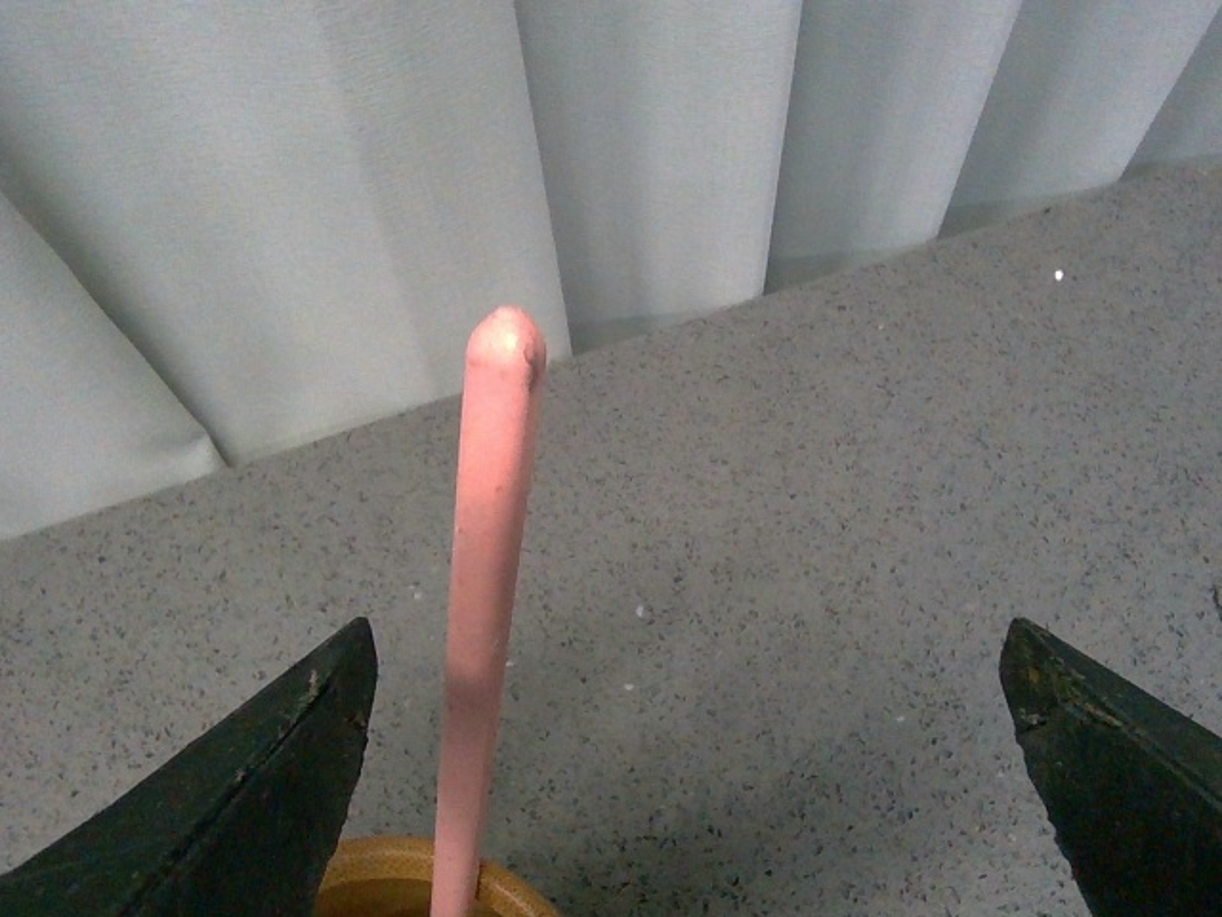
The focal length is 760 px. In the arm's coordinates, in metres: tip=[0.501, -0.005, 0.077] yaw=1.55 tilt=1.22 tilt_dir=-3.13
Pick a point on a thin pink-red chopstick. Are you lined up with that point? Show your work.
Thin pink-red chopstick: pixel (485, 612)
Going straight down, the gripper lands at: (689, 897)
Error right in the image ≈ -0.022 m
Error up in the image ≈ -0.001 m
Image right, in the arm's axes = (cos(yaw), sin(yaw)) = (cos(1.55), sin(1.55)) = (0.021, 1.000)
Image up, in the arm's axes = (-sin(yaw), cos(yaw)) = (-1.000, 0.021)
Move = error right × image right + error up × image up = -0.022 × (0.021, 1.000) + (-0.001) × (-1.000, 0.021) = (0.001, -0.022) m
Target = tip + move = (0.501, -0.005) + (0.001, -0.022) = (0.502, -0.027) m
Distance to move = √(0.001² + (-0.022)²) = 0.022 m
Lined up (within 0.02 m)? 0.022 ≥ 0.02, so no
